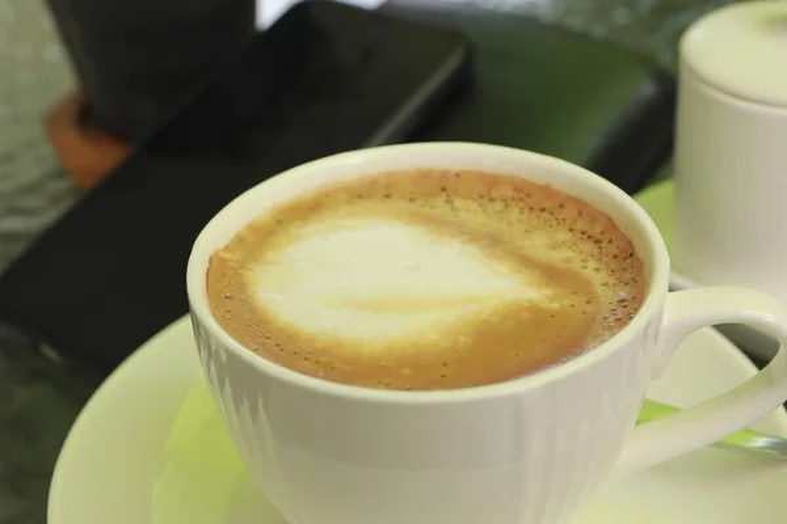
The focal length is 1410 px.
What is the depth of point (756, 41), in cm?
32.3
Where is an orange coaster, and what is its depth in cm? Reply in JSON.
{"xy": [81, 143], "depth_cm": 43.0}
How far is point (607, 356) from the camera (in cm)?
24.3
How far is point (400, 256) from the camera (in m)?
0.273
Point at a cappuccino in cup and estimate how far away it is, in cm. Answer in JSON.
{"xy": [424, 279], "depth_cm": 26.7}
